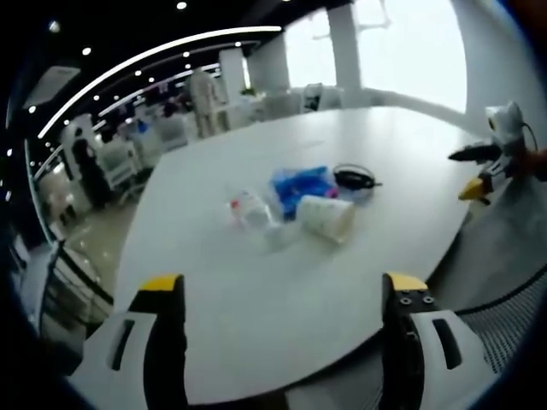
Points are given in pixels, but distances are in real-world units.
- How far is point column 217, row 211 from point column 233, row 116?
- Around 117.1 inches.
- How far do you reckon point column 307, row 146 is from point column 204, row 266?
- That's roughly 21.5 inches.
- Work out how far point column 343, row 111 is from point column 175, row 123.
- approx 80.6 inches
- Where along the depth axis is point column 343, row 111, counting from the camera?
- About 49.6 inches.
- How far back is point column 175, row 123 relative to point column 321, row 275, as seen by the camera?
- 67.9 inches behind.
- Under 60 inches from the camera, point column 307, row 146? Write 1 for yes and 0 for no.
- 1
